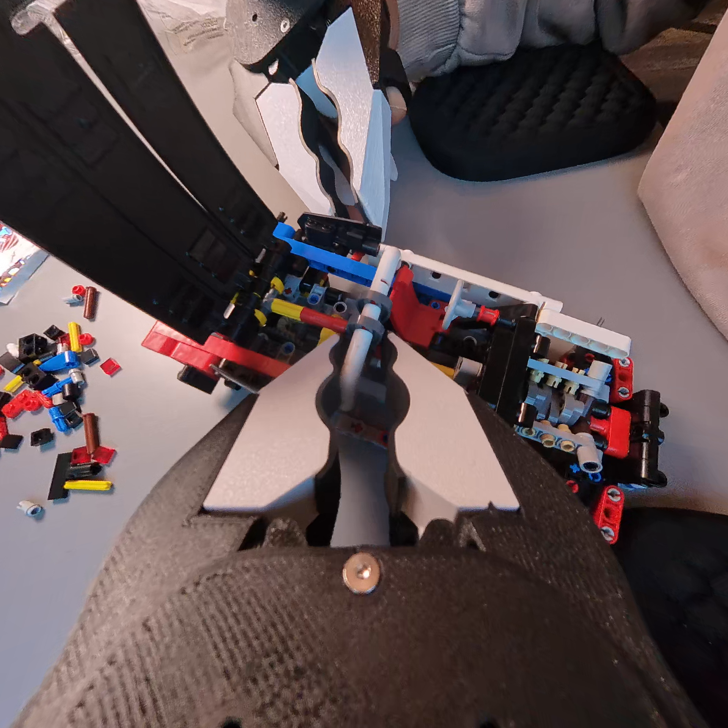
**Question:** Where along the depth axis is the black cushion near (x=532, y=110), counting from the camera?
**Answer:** approx. 0.236 metres

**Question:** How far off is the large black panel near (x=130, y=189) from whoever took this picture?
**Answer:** approx. 0.095 metres

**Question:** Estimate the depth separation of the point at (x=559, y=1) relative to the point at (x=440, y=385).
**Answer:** approx. 0.133 metres

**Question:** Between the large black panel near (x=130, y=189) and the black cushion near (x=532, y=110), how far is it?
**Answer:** approx. 0.284 metres

